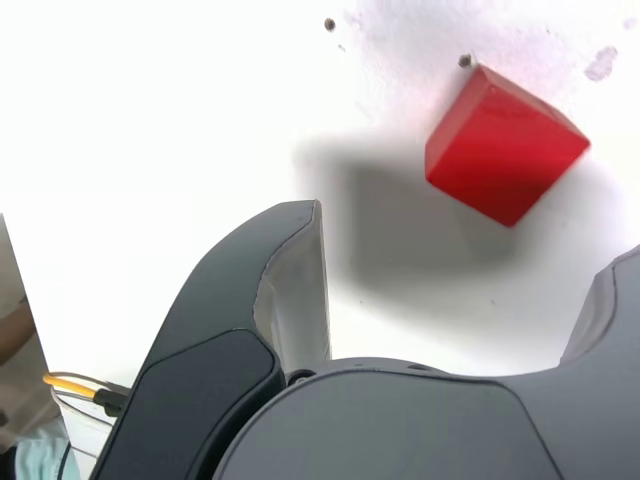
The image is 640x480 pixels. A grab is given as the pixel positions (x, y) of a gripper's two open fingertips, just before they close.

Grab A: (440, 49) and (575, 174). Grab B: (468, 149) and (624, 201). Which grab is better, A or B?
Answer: A

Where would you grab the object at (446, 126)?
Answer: [[407, 89], [572, 183]]

